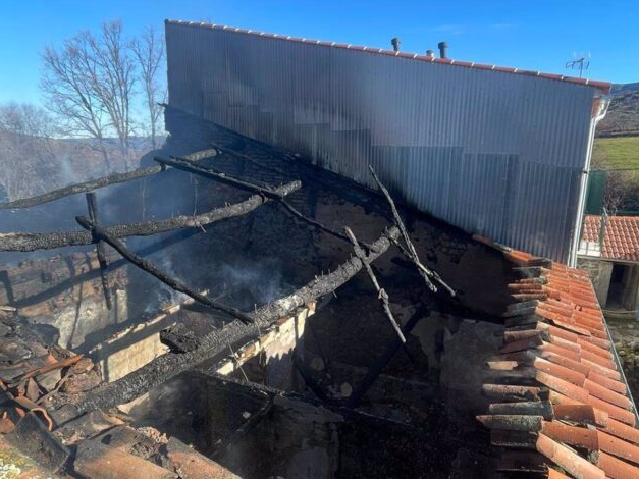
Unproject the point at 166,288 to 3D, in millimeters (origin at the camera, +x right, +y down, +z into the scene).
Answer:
(-4669, 1510, 12364)

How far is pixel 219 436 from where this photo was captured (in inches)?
307

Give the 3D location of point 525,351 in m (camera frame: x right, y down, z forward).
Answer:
(2.02, 1.10, 3.94)

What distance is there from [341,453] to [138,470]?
5.68 metres

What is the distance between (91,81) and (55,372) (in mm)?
26162

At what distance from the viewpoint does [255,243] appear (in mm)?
11963

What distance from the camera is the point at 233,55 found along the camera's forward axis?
11.7 meters

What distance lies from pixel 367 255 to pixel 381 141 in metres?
3.71

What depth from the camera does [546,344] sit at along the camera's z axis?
13.1 ft

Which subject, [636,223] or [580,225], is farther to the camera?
[636,223]

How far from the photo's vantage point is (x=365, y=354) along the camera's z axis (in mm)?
10029

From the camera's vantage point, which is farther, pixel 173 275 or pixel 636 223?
pixel 636 223

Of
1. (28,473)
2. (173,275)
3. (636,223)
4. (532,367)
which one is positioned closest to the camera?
(28,473)

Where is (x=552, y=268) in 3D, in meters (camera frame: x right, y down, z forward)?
(3.93, 0.49, 6.75)

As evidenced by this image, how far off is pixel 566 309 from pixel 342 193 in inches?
232

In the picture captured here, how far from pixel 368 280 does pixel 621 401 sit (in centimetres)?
653

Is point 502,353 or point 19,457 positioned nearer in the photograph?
point 19,457

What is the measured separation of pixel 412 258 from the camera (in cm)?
681

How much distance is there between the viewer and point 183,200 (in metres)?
13.5

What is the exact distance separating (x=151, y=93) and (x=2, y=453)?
27309 millimetres

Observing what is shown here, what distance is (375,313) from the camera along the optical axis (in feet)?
32.4

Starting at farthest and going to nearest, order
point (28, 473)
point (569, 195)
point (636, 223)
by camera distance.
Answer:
point (636, 223)
point (569, 195)
point (28, 473)

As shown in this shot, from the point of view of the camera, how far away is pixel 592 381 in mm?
3678
